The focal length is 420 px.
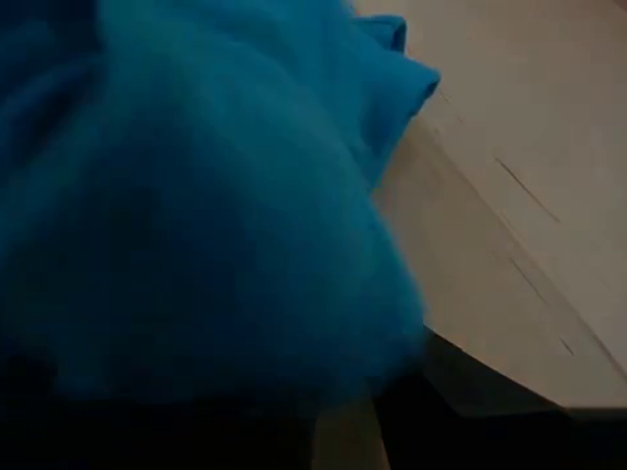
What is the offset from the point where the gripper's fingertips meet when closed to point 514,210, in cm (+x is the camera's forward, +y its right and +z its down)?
(0.9, 4.8, -2.5)

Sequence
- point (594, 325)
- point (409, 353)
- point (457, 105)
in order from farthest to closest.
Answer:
1. point (457, 105)
2. point (594, 325)
3. point (409, 353)

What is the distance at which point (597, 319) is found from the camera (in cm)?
10.4

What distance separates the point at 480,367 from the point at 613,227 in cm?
7.6

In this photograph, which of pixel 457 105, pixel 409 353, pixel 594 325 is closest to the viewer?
pixel 409 353

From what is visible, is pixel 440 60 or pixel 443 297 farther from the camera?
pixel 440 60

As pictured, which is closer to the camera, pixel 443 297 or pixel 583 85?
pixel 443 297

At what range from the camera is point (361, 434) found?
0.092 m

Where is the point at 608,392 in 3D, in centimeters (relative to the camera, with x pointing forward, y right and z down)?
(9.6, 6.6, 3.5)

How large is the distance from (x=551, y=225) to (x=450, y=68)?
0.065m

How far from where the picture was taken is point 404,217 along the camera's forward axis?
0.117 metres

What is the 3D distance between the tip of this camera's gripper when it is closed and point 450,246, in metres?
0.033

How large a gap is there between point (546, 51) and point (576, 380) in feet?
0.376

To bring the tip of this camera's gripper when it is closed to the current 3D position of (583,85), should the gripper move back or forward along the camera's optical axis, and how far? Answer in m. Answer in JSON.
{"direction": "forward", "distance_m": 0.035}

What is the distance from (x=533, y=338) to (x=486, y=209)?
0.036m

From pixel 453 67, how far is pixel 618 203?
0.067 metres

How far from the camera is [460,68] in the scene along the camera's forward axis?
14.7cm

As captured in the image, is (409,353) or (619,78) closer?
(409,353)

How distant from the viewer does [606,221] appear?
118 millimetres

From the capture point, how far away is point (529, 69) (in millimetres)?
147

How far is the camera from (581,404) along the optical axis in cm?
9.5

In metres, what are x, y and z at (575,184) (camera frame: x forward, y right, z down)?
(0.124, 0.075, -0.014)

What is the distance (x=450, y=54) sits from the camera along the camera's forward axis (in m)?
0.150

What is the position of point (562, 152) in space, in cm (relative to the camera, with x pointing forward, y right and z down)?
(13.0, 7.5, -2.5)

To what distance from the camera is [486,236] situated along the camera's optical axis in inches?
4.50

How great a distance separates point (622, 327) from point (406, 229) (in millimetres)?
56
